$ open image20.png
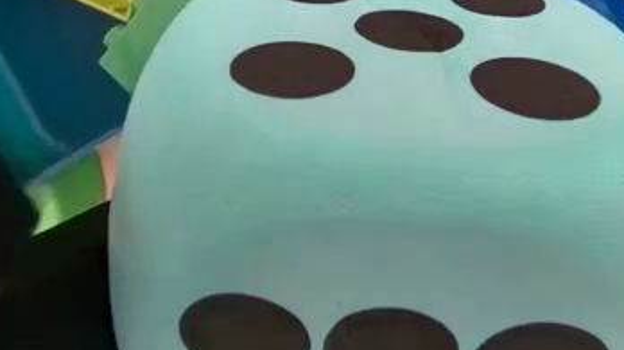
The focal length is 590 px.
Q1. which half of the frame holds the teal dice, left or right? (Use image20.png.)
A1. Right

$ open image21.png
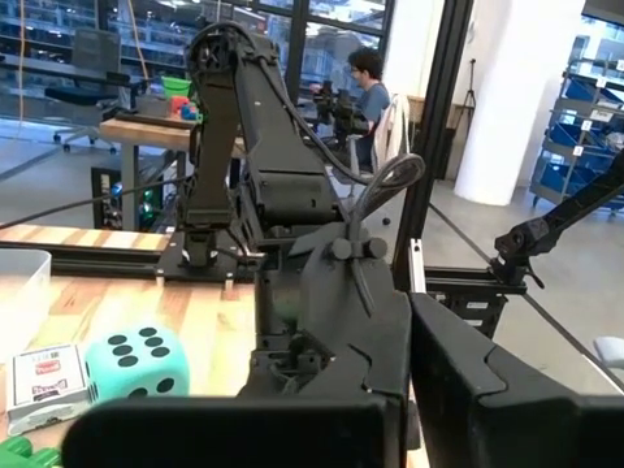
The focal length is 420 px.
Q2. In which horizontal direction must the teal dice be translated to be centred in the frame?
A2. Right

